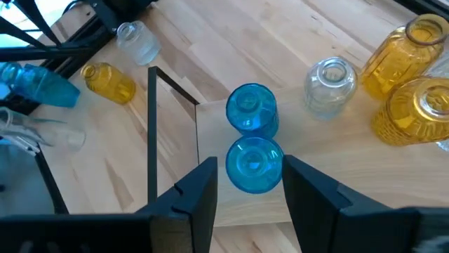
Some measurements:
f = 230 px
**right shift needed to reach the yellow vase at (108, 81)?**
No.

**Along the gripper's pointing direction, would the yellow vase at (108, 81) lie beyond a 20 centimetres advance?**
Yes.

